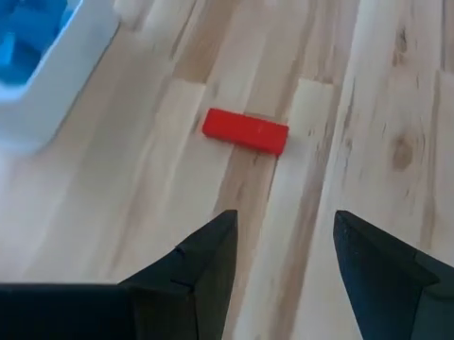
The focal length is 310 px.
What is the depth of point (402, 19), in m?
0.33
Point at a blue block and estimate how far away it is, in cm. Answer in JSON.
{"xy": [9, 60], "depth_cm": 28.2}
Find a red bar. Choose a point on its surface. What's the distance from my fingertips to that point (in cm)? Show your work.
Where the fingertips would meet: pixel (291, 226), depth ~ 11.0 cm
Red bar: pixel (253, 132), depth ~ 27.6 cm
Ahead = object depth - fingertip depth = 27.6 - 11.0 = 16.6 cm
Right of the fingertips ~ -1.8 cm
Down from the fingertips ~ -5.5 cm
Distance = sqrt(ahead**2 + right**2 + down**2) = sqrt(16.6**2 + (-1.8)**2 + (-5.5)**2) = 17.6 cm
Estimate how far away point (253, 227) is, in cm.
26.3
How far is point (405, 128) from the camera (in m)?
0.29
